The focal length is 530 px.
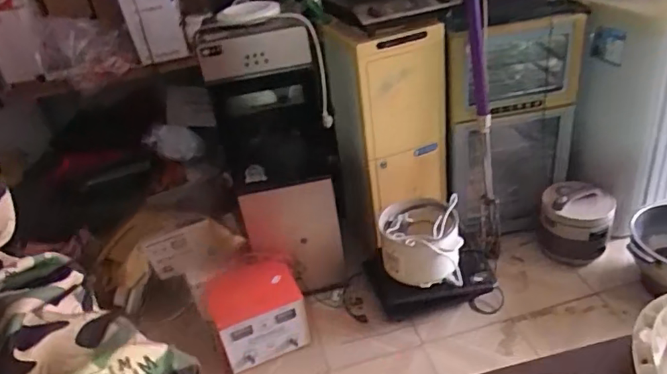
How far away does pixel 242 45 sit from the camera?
1175 mm

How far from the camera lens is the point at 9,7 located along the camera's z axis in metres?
1.554

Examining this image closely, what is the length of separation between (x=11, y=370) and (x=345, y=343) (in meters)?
1.314

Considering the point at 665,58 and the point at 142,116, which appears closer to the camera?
the point at 665,58

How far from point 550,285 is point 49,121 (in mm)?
1685

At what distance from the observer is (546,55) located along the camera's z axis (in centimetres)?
153.0

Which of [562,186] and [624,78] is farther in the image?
[562,186]

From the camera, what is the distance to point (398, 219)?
1.531m

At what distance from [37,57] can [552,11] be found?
4.742 feet

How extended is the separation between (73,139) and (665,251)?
6.216ft

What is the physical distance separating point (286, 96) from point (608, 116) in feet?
3.098

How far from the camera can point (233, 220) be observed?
63.54 inches

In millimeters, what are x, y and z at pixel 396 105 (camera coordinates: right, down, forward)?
(164, -210, 1358)

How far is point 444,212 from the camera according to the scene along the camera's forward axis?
1.480 meters

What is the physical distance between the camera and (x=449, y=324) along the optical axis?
1.553 meters

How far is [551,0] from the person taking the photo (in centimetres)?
125.2

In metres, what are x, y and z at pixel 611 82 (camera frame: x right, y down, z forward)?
(0.765, -0.289, 1.443)

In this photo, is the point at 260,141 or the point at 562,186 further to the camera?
the point at 260,141

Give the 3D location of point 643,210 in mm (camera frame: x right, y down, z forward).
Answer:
(911, 70, 1541)

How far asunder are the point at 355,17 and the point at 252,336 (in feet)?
2.909

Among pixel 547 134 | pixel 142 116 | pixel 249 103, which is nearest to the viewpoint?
pixel 249 103

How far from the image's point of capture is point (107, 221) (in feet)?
5.472

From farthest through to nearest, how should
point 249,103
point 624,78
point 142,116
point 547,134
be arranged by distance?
point 142,116 → point 547,134 → point 624,78 → point 249,103
